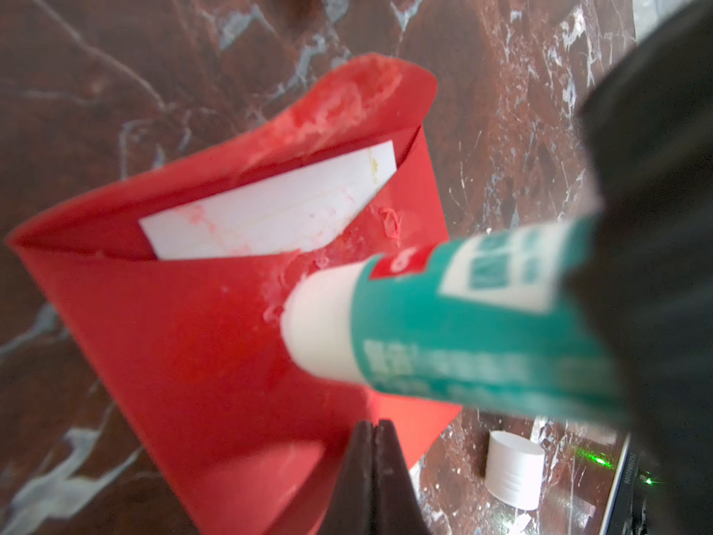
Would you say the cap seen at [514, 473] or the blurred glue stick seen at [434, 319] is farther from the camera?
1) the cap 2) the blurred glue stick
1
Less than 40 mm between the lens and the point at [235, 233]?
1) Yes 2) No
2
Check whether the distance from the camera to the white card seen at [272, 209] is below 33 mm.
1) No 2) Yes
1
